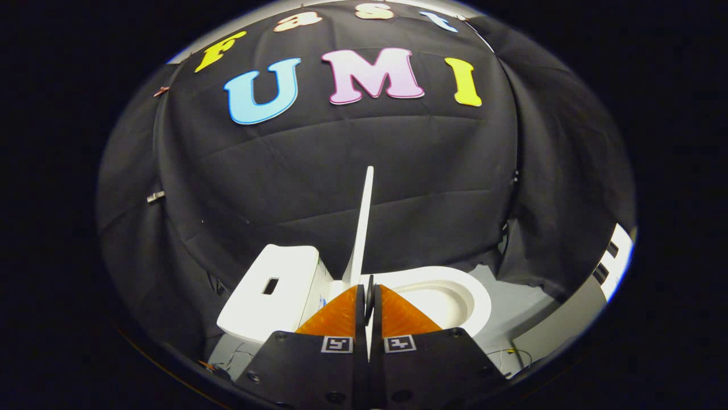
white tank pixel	<273, 290>
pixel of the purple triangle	No purple triangle in view
